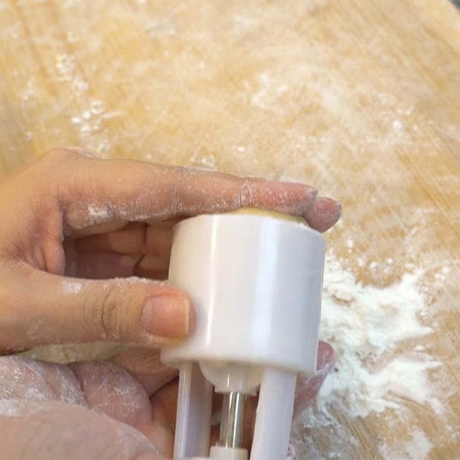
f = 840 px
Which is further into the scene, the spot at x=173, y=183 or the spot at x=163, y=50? spot at x=163, y=50
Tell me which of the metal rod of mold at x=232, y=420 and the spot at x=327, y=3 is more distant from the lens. spot at x=327, y=3
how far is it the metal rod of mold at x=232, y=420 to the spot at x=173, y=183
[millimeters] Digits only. 79
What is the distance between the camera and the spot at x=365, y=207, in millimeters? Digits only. 330
